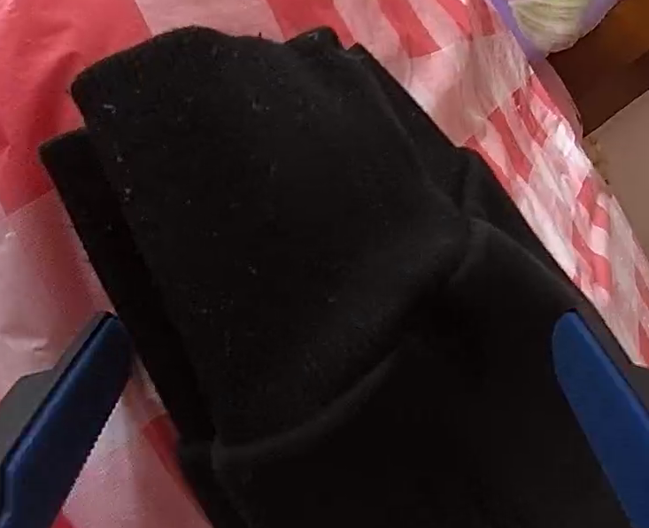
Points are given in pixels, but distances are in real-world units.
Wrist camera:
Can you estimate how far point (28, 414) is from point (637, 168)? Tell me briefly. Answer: From point (637, 168) to point (28, 414) it is 203.2 centimeters.
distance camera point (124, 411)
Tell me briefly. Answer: Point (124, 411) lies at roughly 10.7 centimeters from the camera.
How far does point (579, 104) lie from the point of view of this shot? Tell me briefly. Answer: Looking through the camera, point (579, 104) is about 158.2 centimeters away.
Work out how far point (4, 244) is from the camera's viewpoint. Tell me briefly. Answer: Along the camera's viewing axis, point (4, 244) is 10.4 centimeters out.
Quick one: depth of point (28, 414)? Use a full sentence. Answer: From where the picture was taken, point (28, 414) is about 7.8 centimeters away.
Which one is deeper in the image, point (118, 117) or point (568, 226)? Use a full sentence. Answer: Of point (568, 226) and point (118, 117), the camera is farther from point (568, 226).
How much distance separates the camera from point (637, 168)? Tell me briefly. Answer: In camera coordinates, point (637, 168) has a depth of 170.9 centimeters.
